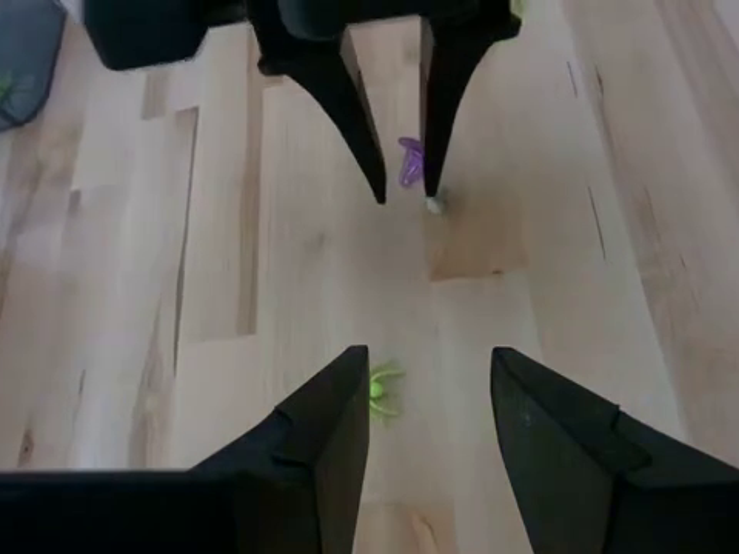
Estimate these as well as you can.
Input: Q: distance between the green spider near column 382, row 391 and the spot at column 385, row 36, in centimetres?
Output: Around 20.7cm
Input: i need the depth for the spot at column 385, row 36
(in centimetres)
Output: Around 29.4cm
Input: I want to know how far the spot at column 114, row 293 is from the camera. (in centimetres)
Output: Around 27.8cm
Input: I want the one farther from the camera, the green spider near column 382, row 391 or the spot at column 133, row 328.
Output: The spot at column 133, row 328
